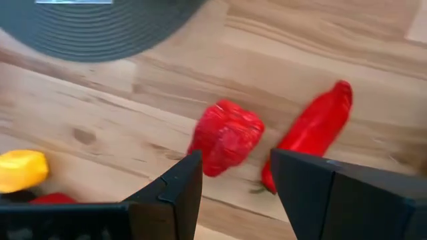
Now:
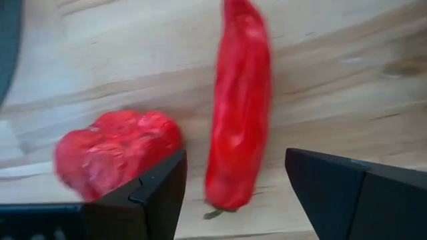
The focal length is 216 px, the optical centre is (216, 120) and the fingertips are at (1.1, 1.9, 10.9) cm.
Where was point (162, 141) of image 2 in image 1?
[258, 136]
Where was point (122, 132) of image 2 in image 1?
[238, 119]
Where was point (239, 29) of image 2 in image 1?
[338, 99]
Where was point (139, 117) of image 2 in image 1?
[244, 113]
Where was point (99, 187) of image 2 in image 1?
[224, 147]
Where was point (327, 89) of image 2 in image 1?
[355, 149]
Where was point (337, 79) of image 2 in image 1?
[364, 147]
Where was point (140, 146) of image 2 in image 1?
[254, 134]
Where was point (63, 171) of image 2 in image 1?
[202, 127]
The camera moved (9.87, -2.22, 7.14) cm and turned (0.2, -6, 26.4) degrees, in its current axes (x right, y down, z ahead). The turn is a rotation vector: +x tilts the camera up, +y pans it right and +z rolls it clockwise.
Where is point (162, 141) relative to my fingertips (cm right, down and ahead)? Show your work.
Match in image 1: (258, 136)
Lens distortion: small
With the camera's turn undone = (258, 136) rotated by (-0.2, 6, -26.4) degrees = (284, 111)
Parallax in x = 284 - 162 = 122 px
Pixels from centre = 284 - 216 = 68 px
Depth = (focal length × move right - pixels from centre × move ahead) / parallax = (216 × 9.87 - 68 × 7.14) / 122 = (2131.92 - 485.52) / 122 = 1646.4 / 122 = 13.5 cm
Right of the camera = (x - centre x) × depth / focal length = (162 - 216) × 13.5 / 216 = -3.4 cm
Down from the camera = (y - centre y) × depth / focal length = (141 - 120) × 13.5 / 216 = 1.3 cm
Offset = (right, down, depth) - fingertips = (-3.4, 1.3, 13.5) - (1.1, 1.9, 10.9) = (-4.5, -0.6, 2.6) cm
Would the fingertips close on that exact spot? no
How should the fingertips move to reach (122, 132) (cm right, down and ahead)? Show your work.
Match in image 1: (238, 119)
Lens distortion: small
With the camera's turn undone = (238, 119) rotated by (-0.2, 6, -26.4) degrees = (258, 105)
Parallax in x = 258 - 122 = 136 px
Pixels from centre = 258 - 216 = 42 px
Depth = (focal length × move right - pixels from centre × move ahead) / parallax = (216 × 9.87 - 42 × 7.14) / 136 = (2131.92 - 299.88) / 136 = 1832.04 / 136 = 13.5 cm
Right of the camera = (x - centre x) × depth / focal length = (122 - 216) × 13.5 / 216 = -5.9 cm
Down from the camera = (y - centre y) × depth / focal length = (132 - 120) × 13.5 / 216 = 0.8 cm
Offset = (right, down, depth) - fingertips = (-5.9, 0.8, 13.5) - (1.1, 1.9, 10.9) = (-7.0, -1.1, 2.6) cm
Would the fingertips close on that exact spot? no
